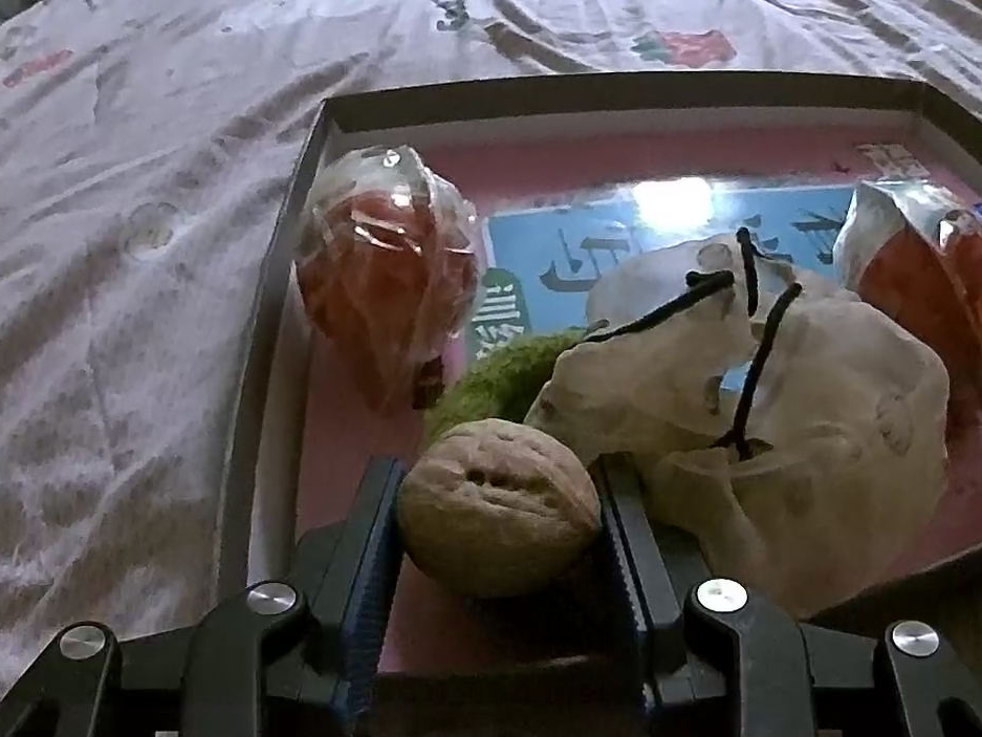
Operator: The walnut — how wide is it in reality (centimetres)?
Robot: 3.1
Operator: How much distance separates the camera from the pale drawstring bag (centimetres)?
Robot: 10.2
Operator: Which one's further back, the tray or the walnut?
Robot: tray
